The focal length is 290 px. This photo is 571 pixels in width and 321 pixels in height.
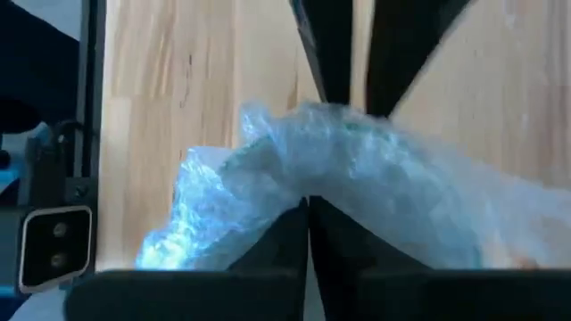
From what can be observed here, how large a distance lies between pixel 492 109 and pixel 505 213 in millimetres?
65

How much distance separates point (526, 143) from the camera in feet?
0.577

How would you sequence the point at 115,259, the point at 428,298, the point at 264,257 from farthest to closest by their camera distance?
the point at 115,259 > the point at 264,257 > the point at 428,298

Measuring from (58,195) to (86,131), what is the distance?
5.0 cm

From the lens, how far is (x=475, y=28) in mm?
184

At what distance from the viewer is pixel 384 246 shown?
0.218 ft

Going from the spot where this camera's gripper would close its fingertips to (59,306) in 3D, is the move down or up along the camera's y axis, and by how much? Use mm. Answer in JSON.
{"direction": "down", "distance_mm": 76}

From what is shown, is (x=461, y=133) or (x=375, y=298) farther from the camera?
(x=461, y=133)

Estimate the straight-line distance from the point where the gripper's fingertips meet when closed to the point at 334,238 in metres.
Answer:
0.037

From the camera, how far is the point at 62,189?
0.180m

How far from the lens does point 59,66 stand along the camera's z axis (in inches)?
8.20

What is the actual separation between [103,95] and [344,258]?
0.211 m

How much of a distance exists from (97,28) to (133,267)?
0.172m

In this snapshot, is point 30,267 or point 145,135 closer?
point 30,267

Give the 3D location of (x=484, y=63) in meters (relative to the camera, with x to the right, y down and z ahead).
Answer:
(0.126, -0.062, 0.182)

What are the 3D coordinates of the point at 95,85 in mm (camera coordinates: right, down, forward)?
(-136, -55, 206)

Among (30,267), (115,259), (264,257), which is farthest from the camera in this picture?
(115,259)

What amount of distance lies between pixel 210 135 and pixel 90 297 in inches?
6.50

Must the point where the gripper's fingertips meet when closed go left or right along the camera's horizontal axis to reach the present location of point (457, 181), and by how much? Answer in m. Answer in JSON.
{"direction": "right", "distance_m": 0.096}

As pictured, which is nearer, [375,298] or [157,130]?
[375,298]

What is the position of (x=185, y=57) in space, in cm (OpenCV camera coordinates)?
(-7.0, -7.3, 20.1)

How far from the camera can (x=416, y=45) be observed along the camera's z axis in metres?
0.090

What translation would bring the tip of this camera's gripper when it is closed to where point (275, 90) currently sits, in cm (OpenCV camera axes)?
(-1.7, -6.6, 8.4)

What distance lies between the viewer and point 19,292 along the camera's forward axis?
0.147 meters

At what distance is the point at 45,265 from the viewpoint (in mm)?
160

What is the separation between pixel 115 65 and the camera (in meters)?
0.205

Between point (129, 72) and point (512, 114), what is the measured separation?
25.5cm
